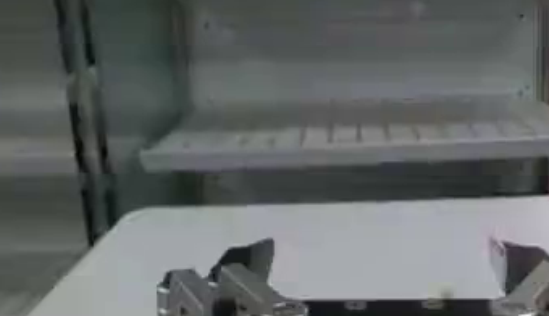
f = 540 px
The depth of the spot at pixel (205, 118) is 1288 mm.
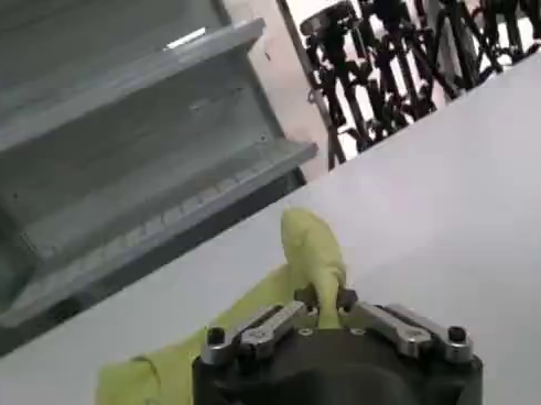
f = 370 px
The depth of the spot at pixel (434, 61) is 1431 mm.
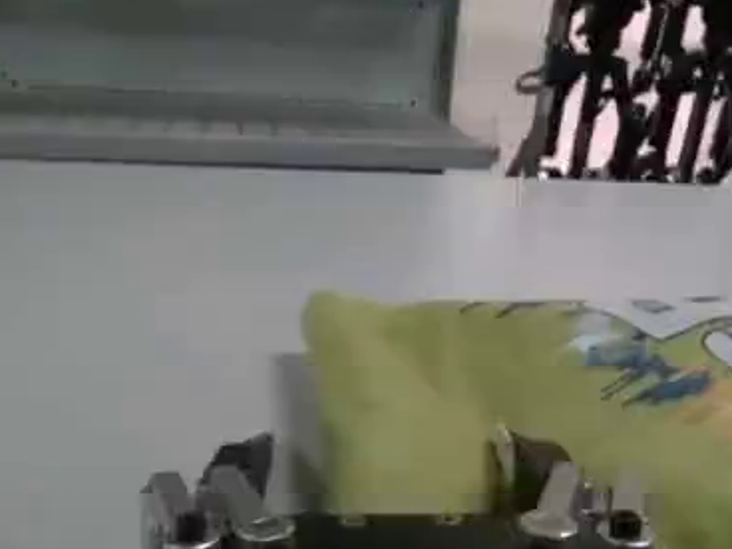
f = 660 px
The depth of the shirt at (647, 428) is 217 mm.
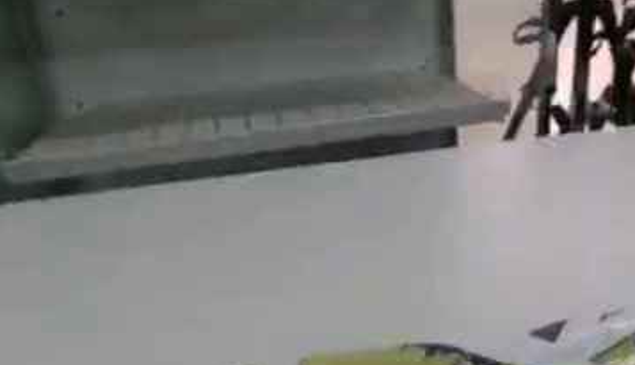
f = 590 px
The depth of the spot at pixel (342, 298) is 358 mm.
